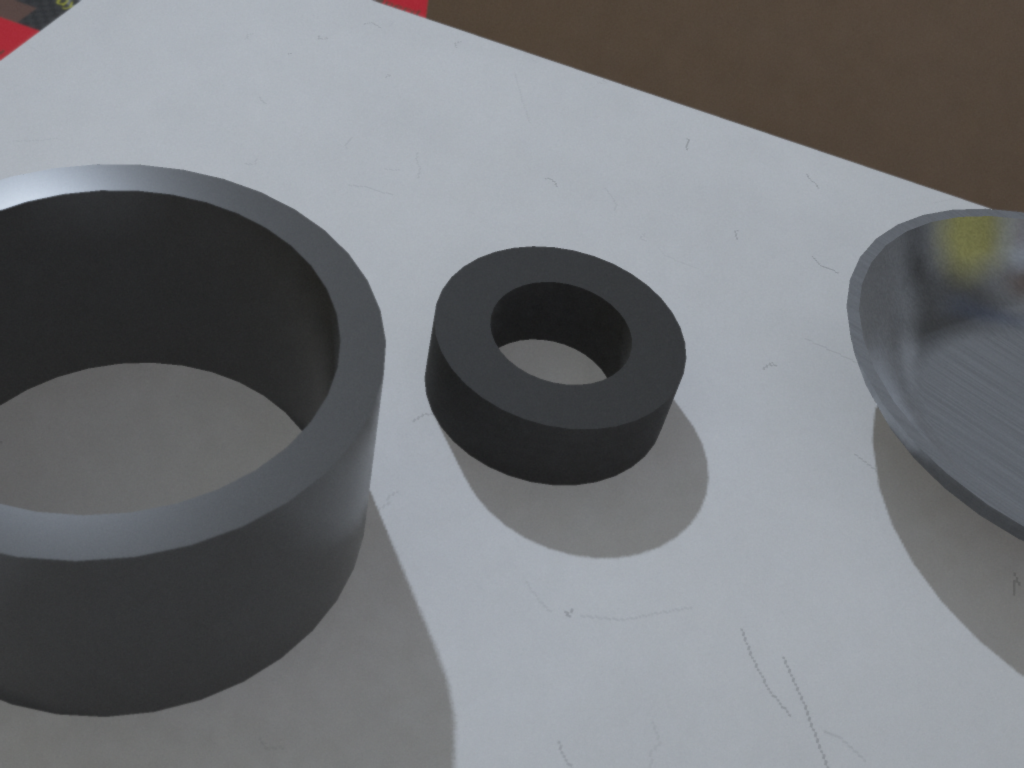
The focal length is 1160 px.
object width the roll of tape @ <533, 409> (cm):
5
